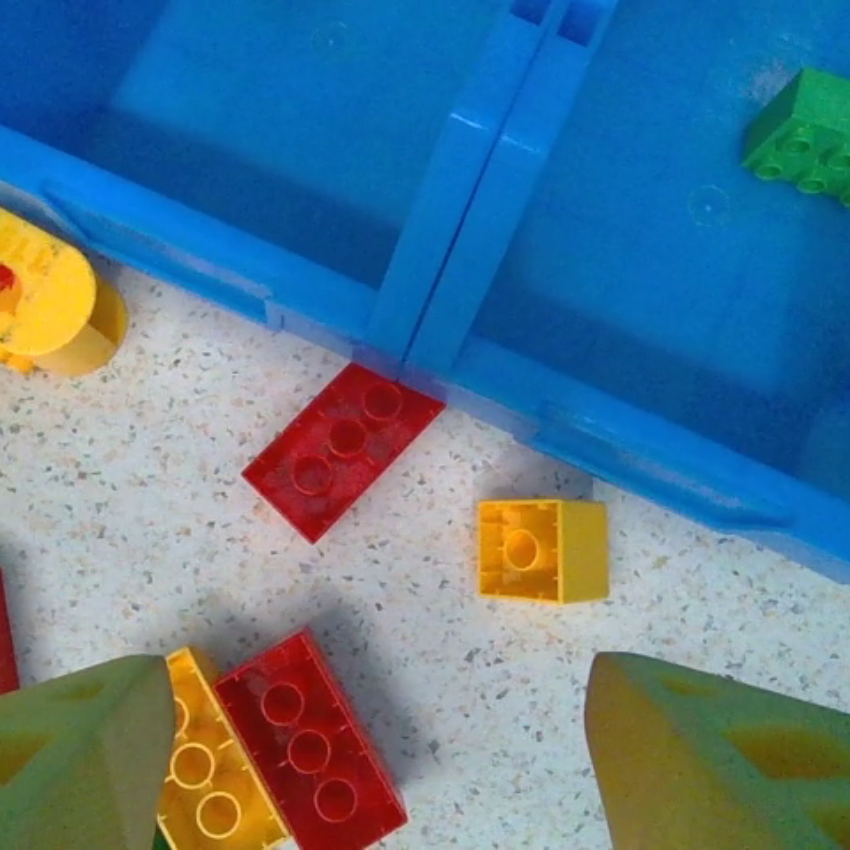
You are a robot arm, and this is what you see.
<question>If the green brick seen at x=836, y=137 were slid left in the camera's view with the gripper held still, would the two get closer?</question>
<answer>yes</answer>
<question>From the camera's view, does putting your hand on the right side of the green brick seen at x=836, y=137 and pushing move the green brick seen at x=836, y=137 toward the yellow brick seen at x=540, y=548?</question>
<answer>yes</answer>
